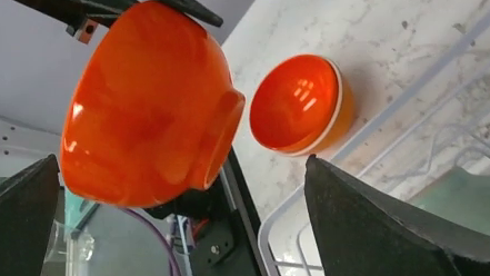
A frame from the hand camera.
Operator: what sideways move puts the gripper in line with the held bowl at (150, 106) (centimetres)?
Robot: 1.3 cm left, more or less.
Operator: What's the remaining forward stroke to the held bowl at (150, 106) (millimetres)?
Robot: Around 39 mm to go.
